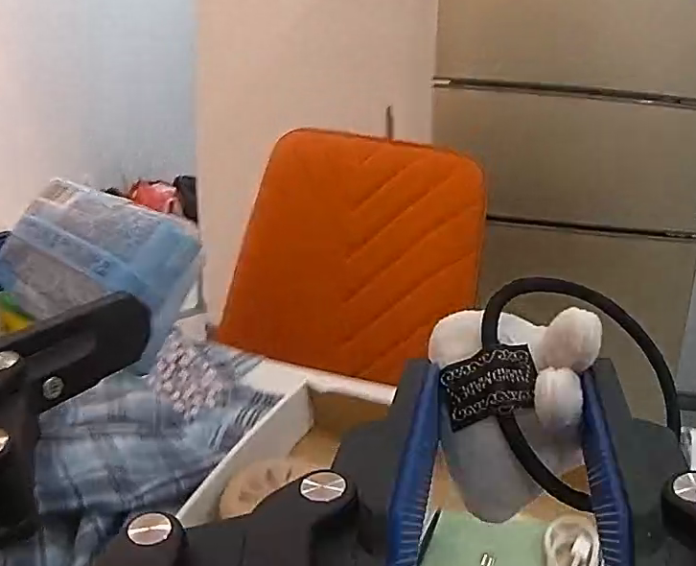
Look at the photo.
1. Depth comparison between the blue plaid shirt at <60, 485> and pixel <483, 117>: which is farther?
Pixel <483, 117>.
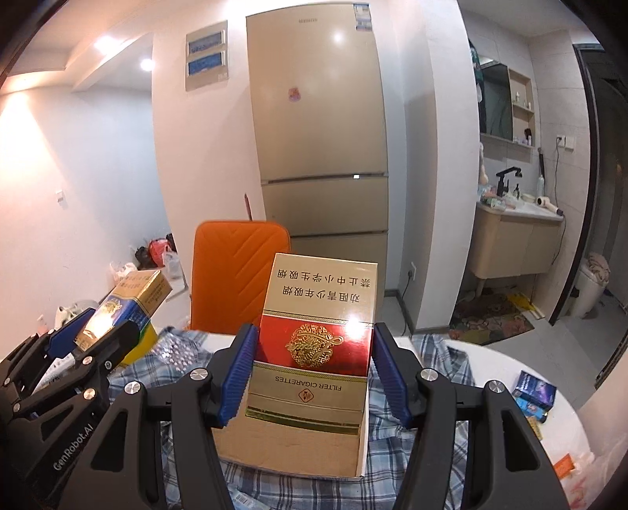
2. Depth comparison between pixel <364, 87> and pixel <417, 221>: which is farther?
Pixel <417, 221>.
